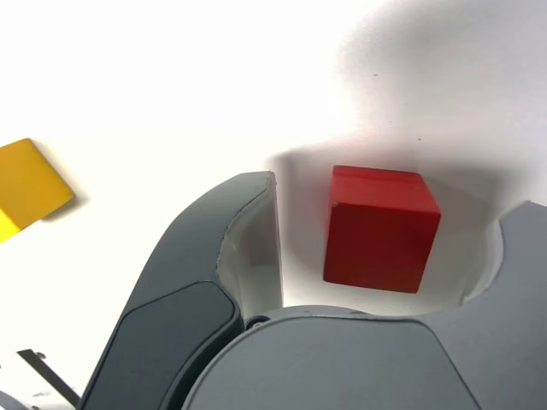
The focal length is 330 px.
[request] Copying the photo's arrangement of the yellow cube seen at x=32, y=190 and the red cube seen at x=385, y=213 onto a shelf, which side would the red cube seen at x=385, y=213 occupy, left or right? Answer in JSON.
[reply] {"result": "right"}
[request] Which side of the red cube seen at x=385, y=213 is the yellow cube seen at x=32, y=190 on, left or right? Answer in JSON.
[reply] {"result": "left"}
